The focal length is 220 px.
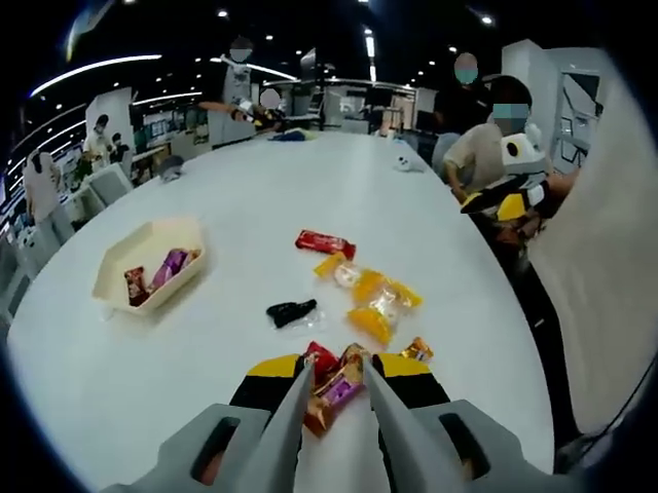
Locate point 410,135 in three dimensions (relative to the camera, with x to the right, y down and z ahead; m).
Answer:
(1.142, -1.767, 2.766)

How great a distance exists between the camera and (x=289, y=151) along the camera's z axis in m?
0.875

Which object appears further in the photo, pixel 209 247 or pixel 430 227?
pixel 430 227

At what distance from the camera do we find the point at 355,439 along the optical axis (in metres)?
0.121

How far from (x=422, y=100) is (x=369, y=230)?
5968mm

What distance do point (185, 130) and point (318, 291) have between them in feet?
18.106

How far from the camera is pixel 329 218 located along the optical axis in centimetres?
38.8

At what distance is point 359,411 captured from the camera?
0.141 meters

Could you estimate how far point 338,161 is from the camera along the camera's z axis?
0.741 meters

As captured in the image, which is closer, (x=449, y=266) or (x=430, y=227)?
(x=449, y=266)

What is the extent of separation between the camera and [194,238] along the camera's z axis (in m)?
0.287

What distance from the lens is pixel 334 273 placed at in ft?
0.846

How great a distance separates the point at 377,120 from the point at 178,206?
5.236m

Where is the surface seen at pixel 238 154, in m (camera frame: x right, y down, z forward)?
(-0.450, -0.462, 0.874)

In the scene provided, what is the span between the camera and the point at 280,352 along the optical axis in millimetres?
182

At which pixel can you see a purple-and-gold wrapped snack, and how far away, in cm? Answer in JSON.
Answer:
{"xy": [331, 392], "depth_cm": 13.9}

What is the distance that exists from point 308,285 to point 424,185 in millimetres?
512

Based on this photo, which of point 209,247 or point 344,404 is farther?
point 209,247
